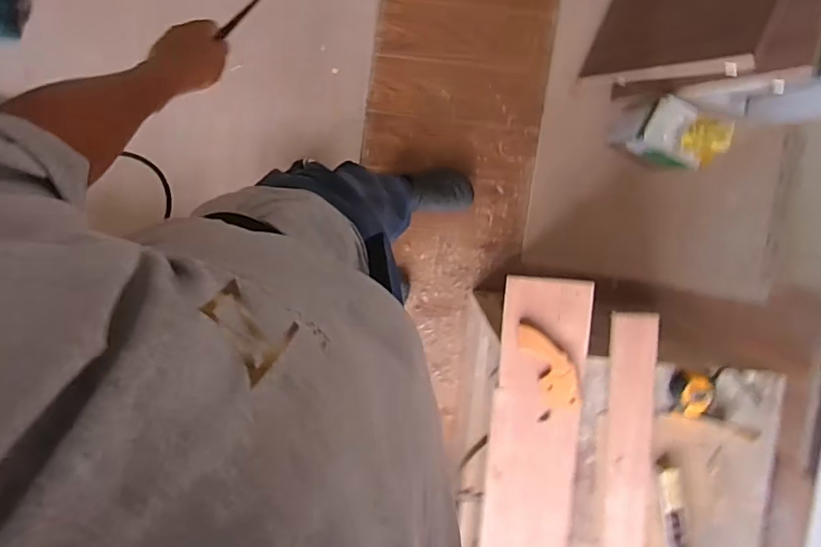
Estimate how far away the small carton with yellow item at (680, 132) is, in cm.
125.2
